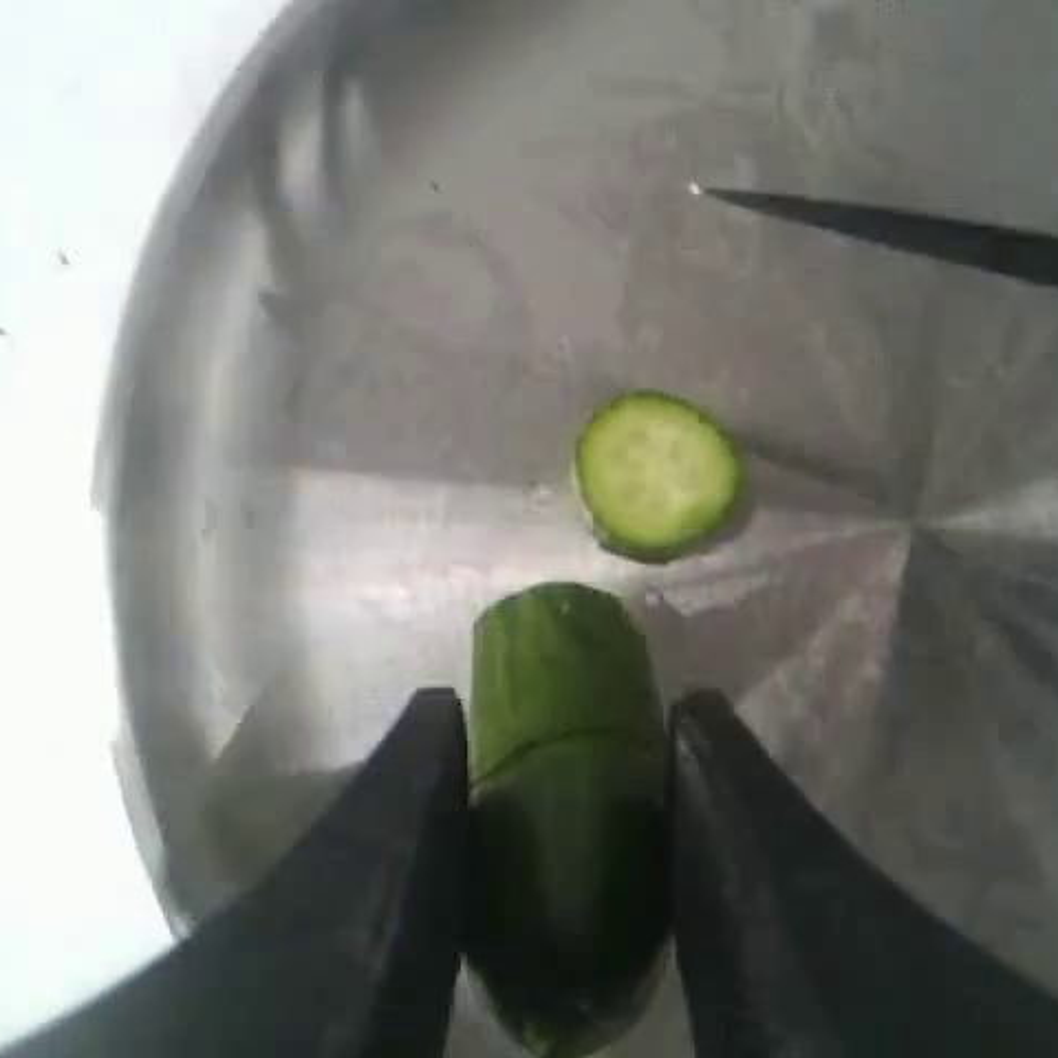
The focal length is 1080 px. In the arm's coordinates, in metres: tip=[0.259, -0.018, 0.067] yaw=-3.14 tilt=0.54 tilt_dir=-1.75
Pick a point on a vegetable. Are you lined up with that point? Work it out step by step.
Vegetable: pixel (565, 772)
Going straight down, the gripper lands at: (569, 769)
Offset right in the picture ≈ -0.003 m
Offset up in the picture ≈ 0.001 m
Picture right, in the arm's axes = (cos(yaw), sin(yaw)) = (cos(-3.14), sin(-3.14)) = (-1.000, -0.002)
Picture up, in the arm's axes = (-sin(yaw), cos(yaw)) = (0.002, -1.000)
Move = offset right * picture right + offset up * picture up = -0.003 * (-1.000, -0.002) + 0.001 * (0.002, -1.000) = (0.003, -0.001) m
Target = tip + move = (0.259, -0.018) + (0.003, -0.001) = (0.262, -0.019) m
Distance to move = sqrt(0.003^2 + (-0.001)^2) = 0.003 m
Lined up (within 0.02 m)? 0.003 < 0.02, so yes
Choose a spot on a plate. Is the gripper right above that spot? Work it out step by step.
Plate: pixel (294, 331)
Going straight down, the gripper lands at: (569, 769)
Offset right in the picture ≈ -0.040 m
Offset up in the picture ≈ 0.066 m
Picture right, in the arm's axes = (cos(yaw), sin(yaw)) = (cos(-3.14), sin(-3.14)) = (-1.000, -0.002)
Picture up, in the arm's axes = (-sin(yaw), cos(yaw)) = (0.002, -1.000)
Move = offset right * picture right + offset up * picture up = -0.040 * (-1.000, -0.002) + 0.066 * (0.002, -1.000) = (0.040, -0.066) m
Target = tip + move = (0.259, -0.018) + (0.040, -0.066) = (0.299, -0.084) m
Distance to move = sqrt(0.040^2 + (-0.066)^2) = 0.077 m
Lined up (within 0.02 m)? 0.077 >= 0.02, so no
